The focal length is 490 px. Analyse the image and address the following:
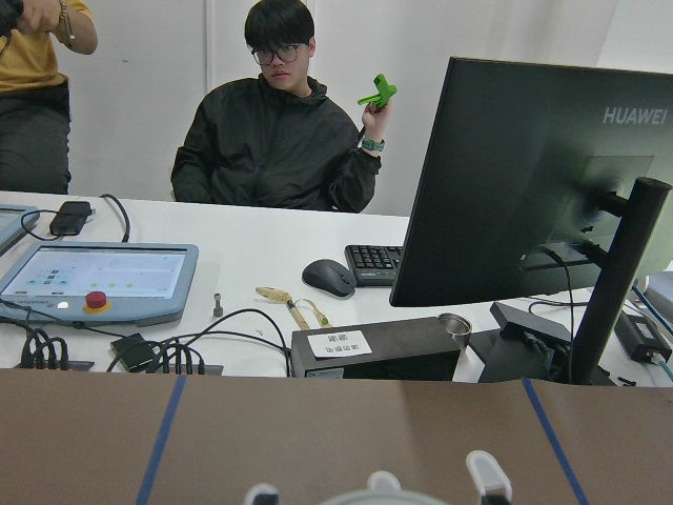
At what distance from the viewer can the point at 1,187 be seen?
1182 mm

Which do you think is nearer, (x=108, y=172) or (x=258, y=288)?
(x=258, y=288)

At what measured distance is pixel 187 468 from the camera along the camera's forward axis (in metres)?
0.439

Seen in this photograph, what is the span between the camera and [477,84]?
495 millimetres

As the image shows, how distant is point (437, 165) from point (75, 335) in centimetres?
58.0

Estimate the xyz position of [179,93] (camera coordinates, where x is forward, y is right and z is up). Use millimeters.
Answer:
(2201, -717, 714)

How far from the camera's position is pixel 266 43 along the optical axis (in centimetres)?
131.3

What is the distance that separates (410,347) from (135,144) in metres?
2.043

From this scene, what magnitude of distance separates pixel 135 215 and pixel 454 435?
864 mm

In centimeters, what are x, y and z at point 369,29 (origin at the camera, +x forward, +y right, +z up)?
(215.2, 14.1, 97.8)

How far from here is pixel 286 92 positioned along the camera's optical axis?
1.455 m

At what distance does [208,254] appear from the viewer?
3.190ft

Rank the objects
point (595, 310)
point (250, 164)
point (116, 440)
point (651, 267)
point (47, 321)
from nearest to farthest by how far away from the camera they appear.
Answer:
point (116, 440), point (595, 310), point (47, 321), point (651, 267), point (250, 164)

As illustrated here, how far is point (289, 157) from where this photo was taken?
1.451 metres

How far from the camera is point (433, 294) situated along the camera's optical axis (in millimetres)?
644

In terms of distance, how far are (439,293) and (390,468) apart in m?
0.253

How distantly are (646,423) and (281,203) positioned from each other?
105.8 centimetres

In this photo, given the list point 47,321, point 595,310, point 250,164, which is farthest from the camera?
point 250,164

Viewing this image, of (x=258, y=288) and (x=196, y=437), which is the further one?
(x=258, y=288)

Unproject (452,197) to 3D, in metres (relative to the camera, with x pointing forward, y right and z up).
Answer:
(0.563, 0.133, 0.062)

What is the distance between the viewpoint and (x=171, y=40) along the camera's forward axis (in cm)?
209.3

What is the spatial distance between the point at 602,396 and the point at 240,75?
6.619 feet

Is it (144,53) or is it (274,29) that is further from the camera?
(144,53)
